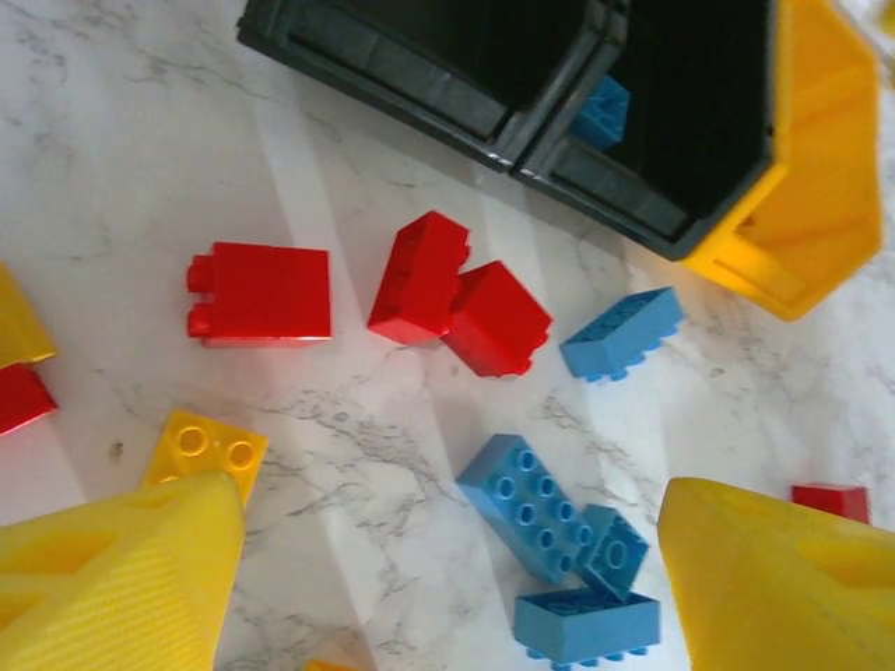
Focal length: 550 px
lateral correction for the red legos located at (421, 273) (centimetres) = left 1.3
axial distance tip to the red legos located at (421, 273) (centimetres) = 12.8
